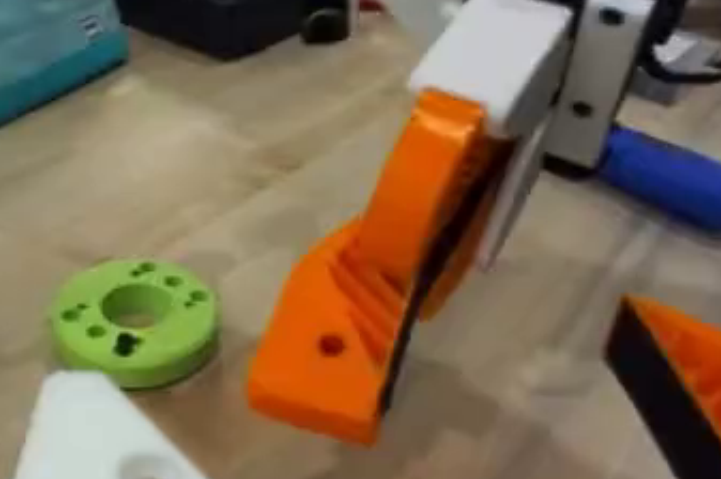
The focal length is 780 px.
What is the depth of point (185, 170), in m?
0.573
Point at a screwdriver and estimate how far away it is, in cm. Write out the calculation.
Position in the image: (677, 180)
Endpoints: (680, 216), (705, 157)
Size in the image = √((705 - 680)² + (216 - 157)²) = 64 px
True size ≈ 4.5 cm
Distance = focal length × true size / size in the image = 780 × 4.5 / 64 = 54.8 cm
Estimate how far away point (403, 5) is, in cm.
33.3
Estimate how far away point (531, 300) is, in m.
0.481
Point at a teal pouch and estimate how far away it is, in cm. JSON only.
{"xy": [11, 35], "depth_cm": 60.3}
